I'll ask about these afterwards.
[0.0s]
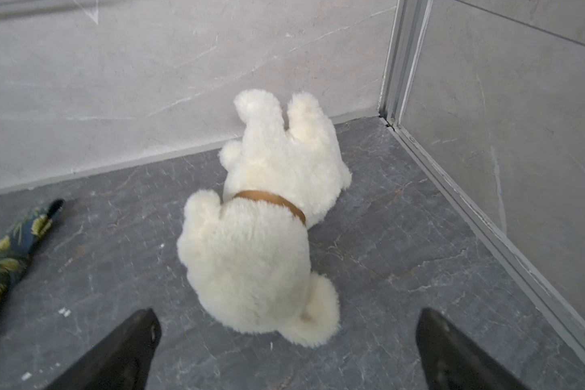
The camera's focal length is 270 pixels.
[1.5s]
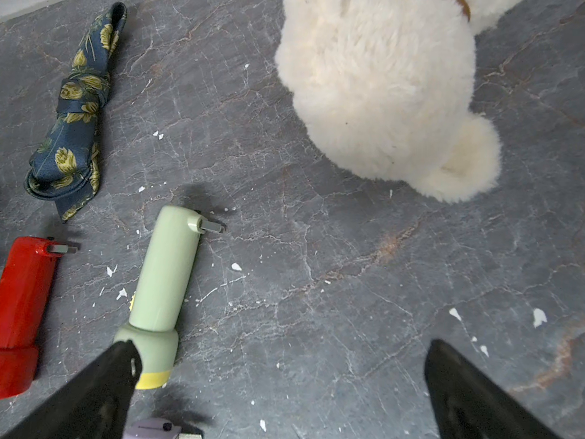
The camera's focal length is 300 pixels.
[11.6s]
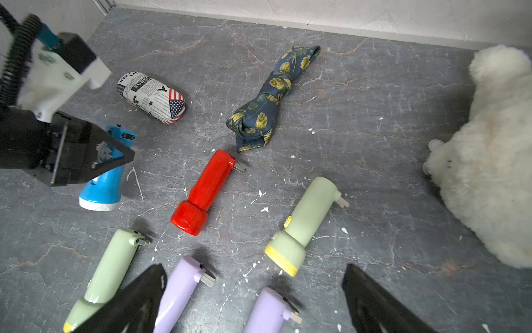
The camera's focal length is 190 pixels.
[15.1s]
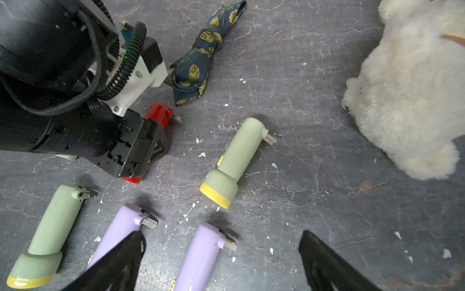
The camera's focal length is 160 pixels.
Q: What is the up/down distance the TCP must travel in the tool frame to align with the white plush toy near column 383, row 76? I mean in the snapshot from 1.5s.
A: 6.5 cm up
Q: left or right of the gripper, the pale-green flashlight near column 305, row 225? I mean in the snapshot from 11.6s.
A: Right
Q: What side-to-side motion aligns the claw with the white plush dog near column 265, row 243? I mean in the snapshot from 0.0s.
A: 2.2 cm left
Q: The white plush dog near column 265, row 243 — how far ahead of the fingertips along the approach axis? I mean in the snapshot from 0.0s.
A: 10.8 cm
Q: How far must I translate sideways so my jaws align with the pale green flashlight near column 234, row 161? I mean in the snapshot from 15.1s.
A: 1.1 cm right
